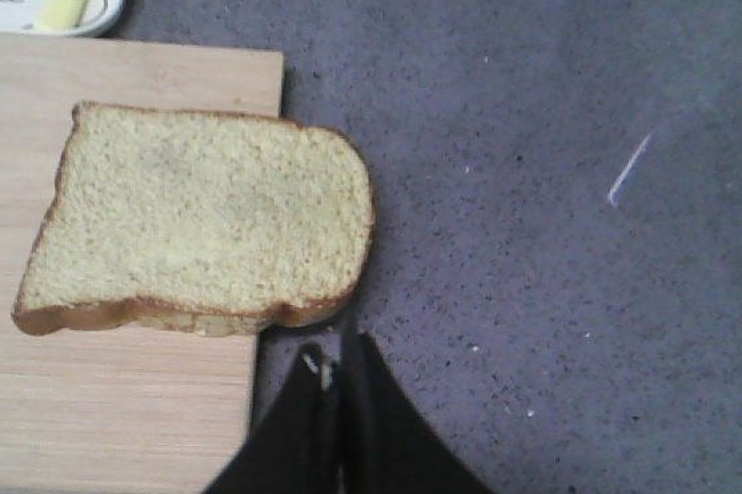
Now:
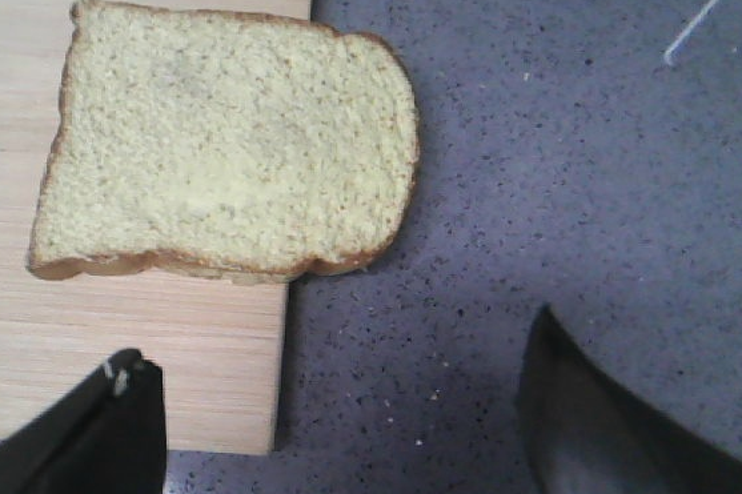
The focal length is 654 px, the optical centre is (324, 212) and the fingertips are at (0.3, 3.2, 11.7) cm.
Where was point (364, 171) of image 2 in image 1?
[326, 232]
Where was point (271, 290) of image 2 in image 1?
[241, 341]
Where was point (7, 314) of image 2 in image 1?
out of view
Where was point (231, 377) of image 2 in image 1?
[201, 421]
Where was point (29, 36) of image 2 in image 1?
[33, 135]
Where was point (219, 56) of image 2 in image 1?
[199, 143]
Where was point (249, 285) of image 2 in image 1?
[221, 336]
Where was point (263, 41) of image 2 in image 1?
[237, 133]
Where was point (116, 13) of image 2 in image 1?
[111, 112]
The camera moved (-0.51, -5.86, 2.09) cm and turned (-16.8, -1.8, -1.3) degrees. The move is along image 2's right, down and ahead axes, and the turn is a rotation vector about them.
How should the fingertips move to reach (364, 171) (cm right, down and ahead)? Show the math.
Match in image 1: (326, 232)
Lens distortion: small
Corrected for the turn = (326, 232) rotated by (16.8, 1.8, 1.3) degrees = (349, 36)
Parallax in y = 36 - 171 = -135 px
Pixels from centre = 36 - 212 = -176 px
Depth = (focal length × move down - pixels from centre × move ahead) / parallax = (654 × (-5.86) - (-176) × 2.09) / (-135) = (-3832.44 - (-367.84)) / (-135) = -3464.6 / (-135) = 25.7 cm
Right of the camera = (x - centre x) × depth / focal length = (364 - 324) × 25.7 / 654 = 1.6 cm
Down from the camera = (y - centre y) × depth / focal length = (171 - 212) × 25.7 / 654 = -1.6 cm
From the fingertips = (right, down, depth) - fingertips = (1.6, -1.6, 25.7) - (0.3, 3.2, 11.7) = (1.3, -4.8, 14.0) cm
Between the fingers? no
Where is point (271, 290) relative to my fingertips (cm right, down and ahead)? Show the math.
Match in image 1: (241, 341)
Lens distortion: small
Corrected for the turn = (241, 341) rotated by (16.8, 1.8, 1.3) degrees = (262, 146)
Parallax in y = 146 - 290 = -144 px
Pixels from centre = 146 - 212 = -66 px
Depth = (focal length × move down - pixels from centre × move ahead) / parallax = (654 × (-5.86) - (-66) × 2.09) / (-144) = (-3832.44 - (-137.94)) / (-144) = -3694.5 / (-144) = 25.7 cm
Right of the camera = (x - centre x) × depth / focal length = (271 - 324) × 25.7 / 654 = -2.1 cm
Down from the camera = (y - centre y) × depth / focal length = (290 - 212) × 25.7 / 654 = 3.1 cm
From the fingertips = (right, down, depth) - fingertips = (-2.1, 3.1, 25.7) - (0.3, 3.2, 11.7) = (-2.4, -0.1, 14.0) cm
Between the fingers? no
